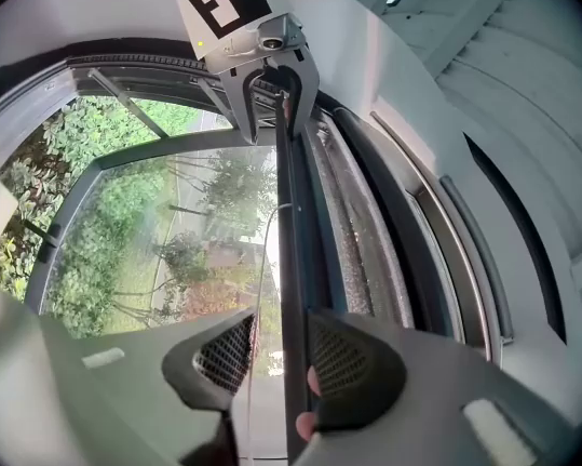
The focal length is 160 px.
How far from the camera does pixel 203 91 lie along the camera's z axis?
0.944 feet

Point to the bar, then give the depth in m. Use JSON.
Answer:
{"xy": [289, 233], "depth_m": 0.123}

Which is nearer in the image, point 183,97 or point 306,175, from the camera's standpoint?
point 306,175

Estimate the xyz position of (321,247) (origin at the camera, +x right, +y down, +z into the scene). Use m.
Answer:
(0.023, 0.011, 0.124)

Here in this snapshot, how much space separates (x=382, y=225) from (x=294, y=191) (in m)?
0.135

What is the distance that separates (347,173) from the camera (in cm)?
26.3

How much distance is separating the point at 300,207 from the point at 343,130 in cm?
30.9

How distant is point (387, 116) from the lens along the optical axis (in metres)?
0.395

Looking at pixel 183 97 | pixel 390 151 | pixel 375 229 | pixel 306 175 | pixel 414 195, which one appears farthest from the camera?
pixel 414 195

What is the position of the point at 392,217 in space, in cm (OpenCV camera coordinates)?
(13.7, -1.9, 20.5)

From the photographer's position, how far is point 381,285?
169mm

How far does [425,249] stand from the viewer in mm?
174

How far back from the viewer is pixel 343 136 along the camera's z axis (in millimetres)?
326

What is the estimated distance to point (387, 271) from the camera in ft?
0.557

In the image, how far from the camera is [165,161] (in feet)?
1.269

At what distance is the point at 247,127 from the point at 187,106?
0.327m

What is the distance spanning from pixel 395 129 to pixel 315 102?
286mm

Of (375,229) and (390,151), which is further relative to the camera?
(390,151)
